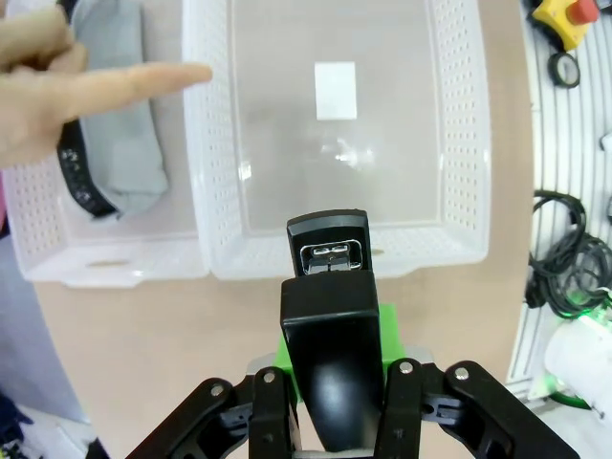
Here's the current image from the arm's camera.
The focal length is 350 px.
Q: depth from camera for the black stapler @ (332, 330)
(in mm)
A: Roughly 89 millimetres
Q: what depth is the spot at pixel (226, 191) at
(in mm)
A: Roughly 276 millimetres
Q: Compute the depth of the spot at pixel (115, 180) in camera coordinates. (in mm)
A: Roughly 250 millimetres
